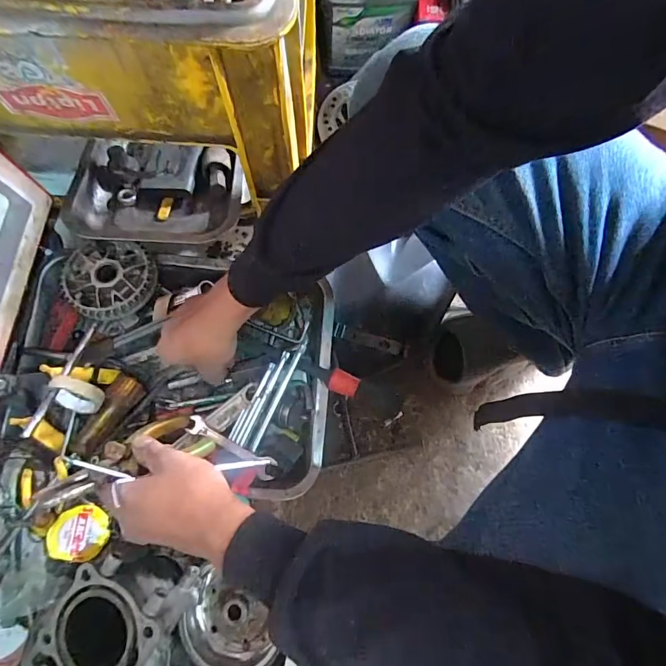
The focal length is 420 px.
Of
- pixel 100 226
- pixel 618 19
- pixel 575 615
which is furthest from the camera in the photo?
pixel 100 226

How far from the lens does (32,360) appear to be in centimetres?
45.5

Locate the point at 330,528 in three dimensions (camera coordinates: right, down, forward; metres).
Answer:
(-0.002, 0.132, 0.282)

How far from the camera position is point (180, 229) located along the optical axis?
483 millimetres

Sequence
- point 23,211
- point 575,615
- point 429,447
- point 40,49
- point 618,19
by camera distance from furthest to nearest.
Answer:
point 429,447
point 23,211
point 40,49
point 575,615
point 618,19

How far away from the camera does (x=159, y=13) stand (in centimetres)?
28.1

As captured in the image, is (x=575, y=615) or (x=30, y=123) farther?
(x=30, y=123)

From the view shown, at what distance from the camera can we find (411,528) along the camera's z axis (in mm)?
569

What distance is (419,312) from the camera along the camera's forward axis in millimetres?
589

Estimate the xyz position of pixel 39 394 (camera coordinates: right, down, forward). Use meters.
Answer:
(-0.299, 0.063, 0.425)

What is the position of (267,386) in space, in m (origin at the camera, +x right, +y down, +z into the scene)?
(-0.070, 0.057, 0.445)

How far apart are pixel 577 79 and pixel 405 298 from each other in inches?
15.31

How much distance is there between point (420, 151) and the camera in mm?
246

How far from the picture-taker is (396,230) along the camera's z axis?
11.97 inches

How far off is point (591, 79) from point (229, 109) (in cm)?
26.4

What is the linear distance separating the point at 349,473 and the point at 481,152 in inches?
17.80

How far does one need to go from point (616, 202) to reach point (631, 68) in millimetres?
159

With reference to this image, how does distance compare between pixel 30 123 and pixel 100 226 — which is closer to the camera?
pixel 30 123

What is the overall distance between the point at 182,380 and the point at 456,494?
0.40 m

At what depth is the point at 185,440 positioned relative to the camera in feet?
1.46

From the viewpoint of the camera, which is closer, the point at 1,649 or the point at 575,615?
the point at 575,615

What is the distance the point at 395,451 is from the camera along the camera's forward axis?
1.937 feet

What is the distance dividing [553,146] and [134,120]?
13.71 inches
